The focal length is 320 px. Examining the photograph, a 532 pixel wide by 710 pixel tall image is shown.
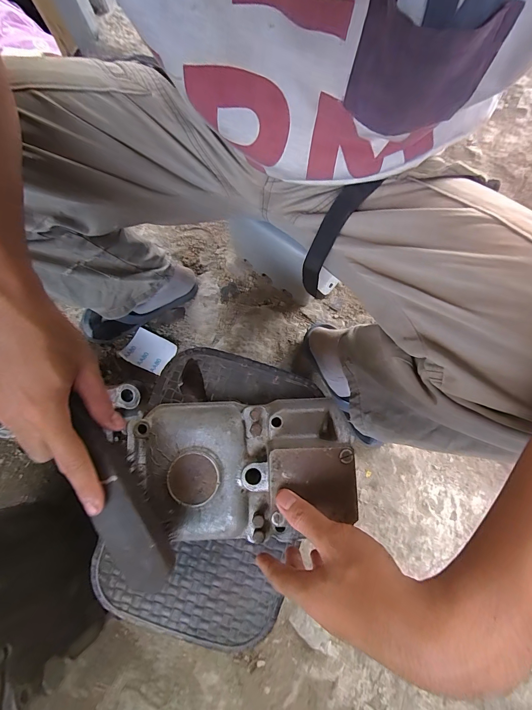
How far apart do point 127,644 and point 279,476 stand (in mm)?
545

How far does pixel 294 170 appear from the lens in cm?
30.7

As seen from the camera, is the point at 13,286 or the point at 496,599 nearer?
the point at 496,599

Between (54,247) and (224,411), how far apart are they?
0.918 feet

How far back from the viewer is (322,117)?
0.275m

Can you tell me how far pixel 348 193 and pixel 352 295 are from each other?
35.8 cm

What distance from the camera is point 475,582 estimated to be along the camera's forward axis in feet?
0.497

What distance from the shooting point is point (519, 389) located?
0.713ft

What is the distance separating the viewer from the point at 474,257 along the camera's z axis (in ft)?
0.834

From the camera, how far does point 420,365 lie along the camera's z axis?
30.2cm

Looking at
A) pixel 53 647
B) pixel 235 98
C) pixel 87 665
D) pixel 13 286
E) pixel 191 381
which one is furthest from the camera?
pixel 87 665

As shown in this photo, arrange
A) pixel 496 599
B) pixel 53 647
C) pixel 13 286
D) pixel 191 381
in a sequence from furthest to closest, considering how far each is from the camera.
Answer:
pixel 53 647, pixel 191 381, pixel 13 286, pixel 496 599

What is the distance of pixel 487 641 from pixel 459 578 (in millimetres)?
23

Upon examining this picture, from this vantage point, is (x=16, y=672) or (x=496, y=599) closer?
(x=496, y=599)

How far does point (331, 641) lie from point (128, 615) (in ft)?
1.331

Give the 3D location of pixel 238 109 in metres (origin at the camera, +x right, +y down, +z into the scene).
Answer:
(-0.023, -0.207, 0.269)

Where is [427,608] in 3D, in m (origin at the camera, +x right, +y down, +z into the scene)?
(0.079, 0.124, 0.156)

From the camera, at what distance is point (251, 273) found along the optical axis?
2.264 feet

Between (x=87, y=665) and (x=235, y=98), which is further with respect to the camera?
(x=87, y=665)

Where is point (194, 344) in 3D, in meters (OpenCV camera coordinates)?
(-0.151, -0.023, 0.672)

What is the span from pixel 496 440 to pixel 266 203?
34.7 cm

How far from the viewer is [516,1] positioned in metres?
0.152

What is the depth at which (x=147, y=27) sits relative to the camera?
21.4 cm
